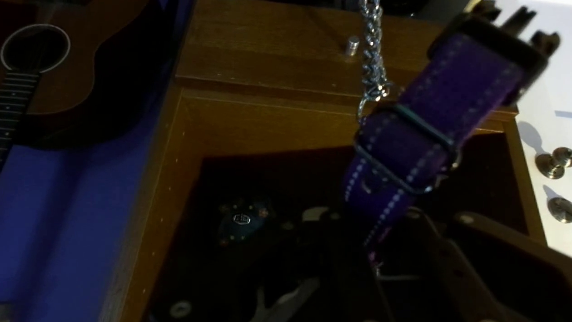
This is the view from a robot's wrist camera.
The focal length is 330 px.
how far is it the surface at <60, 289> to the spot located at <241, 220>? 0.400 m.
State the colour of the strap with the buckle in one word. Purple
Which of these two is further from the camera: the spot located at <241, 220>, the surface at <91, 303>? The surface at <91, 303>.
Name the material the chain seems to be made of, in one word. Metal
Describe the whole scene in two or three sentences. A purple strap with a dark plastic buckle and a metal chain is held up over an open wooden box or drawer with a dark interior. Part of a guitar is visible at the upper left, beside a blue surface. On the right, a few small round metal objects lie on a white surface.
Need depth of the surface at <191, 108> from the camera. 0.363 m.
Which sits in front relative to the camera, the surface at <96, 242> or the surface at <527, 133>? The surface at <96, 242>.
